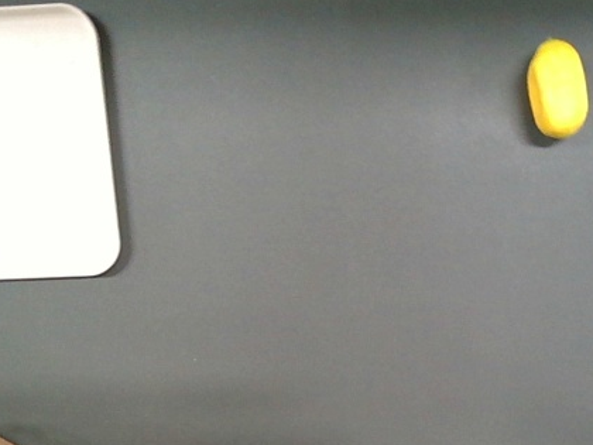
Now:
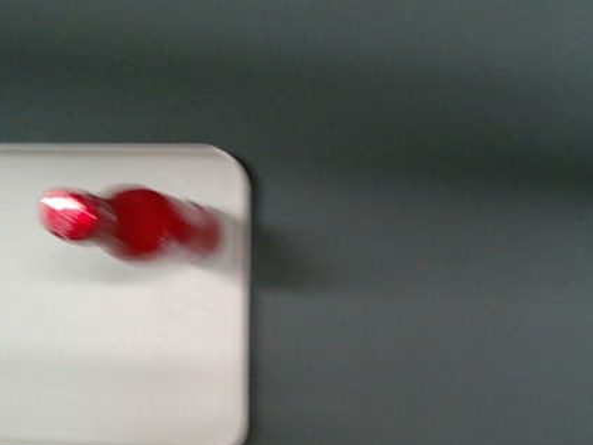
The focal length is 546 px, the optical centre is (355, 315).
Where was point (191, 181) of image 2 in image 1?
[52, 38]
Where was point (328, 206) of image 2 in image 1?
[169, 51]
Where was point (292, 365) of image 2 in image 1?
[155, 190]
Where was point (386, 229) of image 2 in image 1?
[219, 67]
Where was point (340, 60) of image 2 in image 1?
out of view
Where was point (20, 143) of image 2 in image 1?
out of view
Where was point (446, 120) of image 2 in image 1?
out of view
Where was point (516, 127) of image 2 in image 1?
out of view
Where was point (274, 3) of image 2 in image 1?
out of view
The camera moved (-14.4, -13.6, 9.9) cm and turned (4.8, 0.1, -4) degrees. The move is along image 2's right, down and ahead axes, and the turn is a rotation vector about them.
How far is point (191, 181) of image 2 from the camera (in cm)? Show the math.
In image 1: (52, 38)
Lens distortion: small
Without the rotation = (52, 38) rotated by (-4.8, -0.1, 4) degrees = (80, 74)
Parallax in x = 80 - 191 = -111 px
Pixels from centre = 80 - 355 = -275 px
Depth = (focal length * move right - pixels from centre * move ahead) / parallax = (546 * (-14.4) - (-275) * 9.9) / (-111) = (-7862.4 - (-2722.5)) / (-111) = -5139.9 / (-111) = 46.3 cm
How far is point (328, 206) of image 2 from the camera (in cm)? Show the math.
In image 1: (169, 51)
Lens distortion: small
Without the rotation = (169, 51) rotated by (-4.8, -0.1, 4) degrees = (191, 93)
Parallax in x = 191 - 328 = -137 px
Pixels from centre = 191 - 355 = -164 px
Depth = (focal length * move right - pixels from centre * move ahead) / parallax = (546 * (-14.4) - (-164) * 9.9) / (-137) = (-7862.4 - (-1623.6)) / (-137) = -6238.8 / (-137) = 45.5 cm
